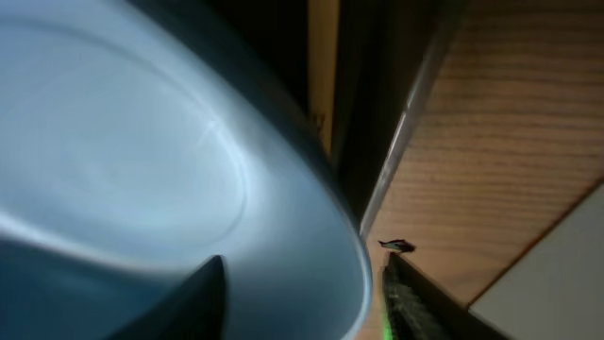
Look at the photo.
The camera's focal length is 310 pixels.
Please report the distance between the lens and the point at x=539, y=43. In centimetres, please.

8.0cm or so.

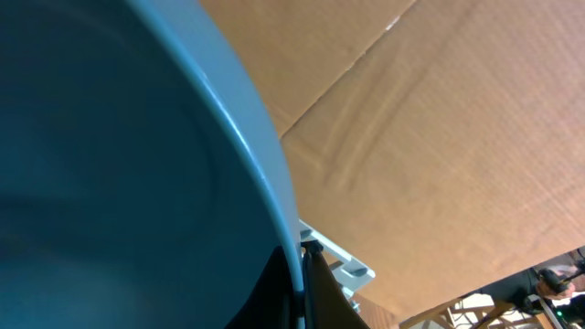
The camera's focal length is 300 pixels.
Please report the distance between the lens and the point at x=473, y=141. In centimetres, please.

31.2cm or so.

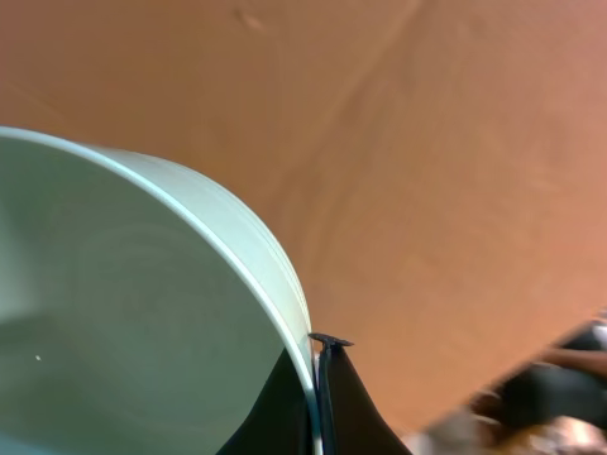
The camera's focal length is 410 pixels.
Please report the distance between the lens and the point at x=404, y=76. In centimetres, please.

37.1cm or so.

